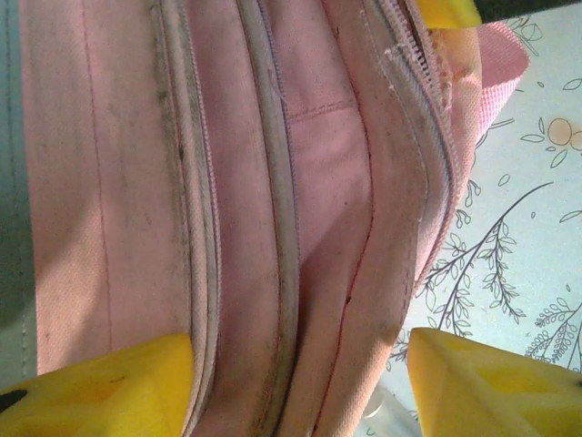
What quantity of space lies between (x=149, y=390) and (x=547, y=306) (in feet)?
0.525

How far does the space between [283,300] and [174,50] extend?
0.266 ft

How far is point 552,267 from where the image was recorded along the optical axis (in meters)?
0.153

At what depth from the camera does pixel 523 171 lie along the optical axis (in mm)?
159

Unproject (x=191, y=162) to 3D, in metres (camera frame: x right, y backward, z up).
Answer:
(-0.029, -0.099, 0.016)

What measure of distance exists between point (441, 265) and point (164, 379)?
121 millimetres

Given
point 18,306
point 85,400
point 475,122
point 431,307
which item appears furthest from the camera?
point 431,307

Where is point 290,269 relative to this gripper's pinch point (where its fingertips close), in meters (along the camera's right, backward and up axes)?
(-0.003, -0.020, 0.018)

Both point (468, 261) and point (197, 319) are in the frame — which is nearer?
point (197, 319)

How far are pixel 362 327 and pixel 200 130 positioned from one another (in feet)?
0.245

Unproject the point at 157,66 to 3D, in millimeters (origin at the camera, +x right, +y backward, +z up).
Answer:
(-39, -101, 44)

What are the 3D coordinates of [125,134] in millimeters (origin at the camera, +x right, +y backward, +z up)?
(-48, -101, 24)

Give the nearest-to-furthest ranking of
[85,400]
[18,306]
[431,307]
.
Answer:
[85,400] < [18,306] < [431,307]

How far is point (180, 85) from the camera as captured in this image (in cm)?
10.0

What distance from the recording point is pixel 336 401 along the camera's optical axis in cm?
10.4

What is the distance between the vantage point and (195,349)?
0.100m

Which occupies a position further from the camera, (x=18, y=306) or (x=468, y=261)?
(x=468, y=261)

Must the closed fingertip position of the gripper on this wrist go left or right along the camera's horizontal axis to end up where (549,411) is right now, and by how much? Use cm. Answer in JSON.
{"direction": "right", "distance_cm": 4.0}

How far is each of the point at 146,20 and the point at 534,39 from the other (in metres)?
0.172

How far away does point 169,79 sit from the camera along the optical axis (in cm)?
10.0

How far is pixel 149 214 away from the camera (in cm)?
10.0

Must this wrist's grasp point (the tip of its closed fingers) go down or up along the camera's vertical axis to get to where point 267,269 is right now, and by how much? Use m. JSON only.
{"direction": "up", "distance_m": 0.019}

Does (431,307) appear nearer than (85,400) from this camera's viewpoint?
No

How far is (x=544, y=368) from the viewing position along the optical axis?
0.068 m

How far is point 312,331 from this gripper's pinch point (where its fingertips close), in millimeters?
23

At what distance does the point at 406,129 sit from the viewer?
0.339 ft
